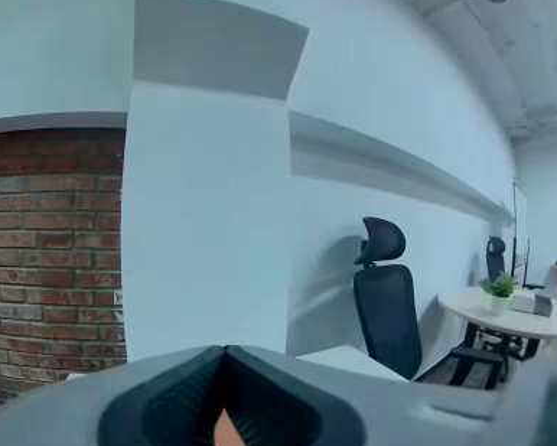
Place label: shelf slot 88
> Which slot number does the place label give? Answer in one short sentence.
The label gives slot 88.
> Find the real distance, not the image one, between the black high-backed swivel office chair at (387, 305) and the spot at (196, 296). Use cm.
72.5 cm
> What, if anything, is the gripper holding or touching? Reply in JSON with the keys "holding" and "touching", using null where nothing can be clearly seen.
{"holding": null, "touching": null}
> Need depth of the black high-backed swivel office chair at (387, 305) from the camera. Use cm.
80.7 cm
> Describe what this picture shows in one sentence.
A wide-angle view past a dark gripper shows an office with white walls, a patch of red brick on the left, black chairs with headrests, and a small green plant on a round white table.
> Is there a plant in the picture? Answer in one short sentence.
Yes, there is a small green plant on the table.
